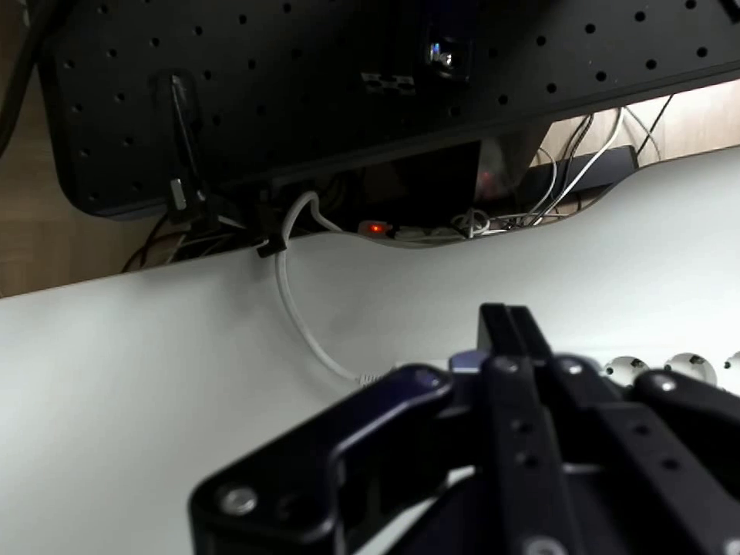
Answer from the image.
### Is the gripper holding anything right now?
Nothing visible in the jaws

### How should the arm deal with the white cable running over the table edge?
Move it gently and don't yank it, since it may still be plugged in.

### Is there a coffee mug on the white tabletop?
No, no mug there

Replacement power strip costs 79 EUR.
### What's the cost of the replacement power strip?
The replacement power strip costs 79 EUR.

### What's the distance to the surface at (590, 208) from the camera position in cm? Answer in JSON.
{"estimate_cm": 44.1}

